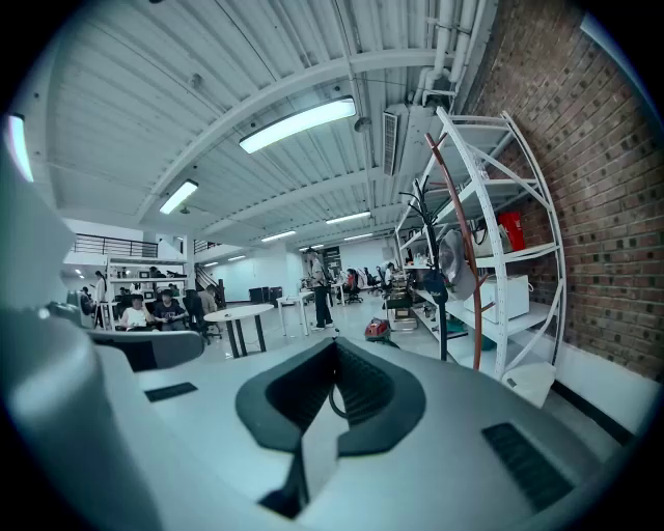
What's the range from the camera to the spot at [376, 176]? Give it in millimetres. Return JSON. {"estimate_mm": 2684}
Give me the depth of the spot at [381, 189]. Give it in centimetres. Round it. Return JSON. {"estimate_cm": 356}
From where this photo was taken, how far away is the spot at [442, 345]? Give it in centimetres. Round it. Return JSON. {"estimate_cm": 106}
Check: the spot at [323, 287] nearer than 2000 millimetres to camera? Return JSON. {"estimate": false}
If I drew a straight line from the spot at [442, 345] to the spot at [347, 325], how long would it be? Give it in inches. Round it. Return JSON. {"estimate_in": 91}
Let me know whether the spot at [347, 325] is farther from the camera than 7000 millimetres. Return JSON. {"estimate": false}
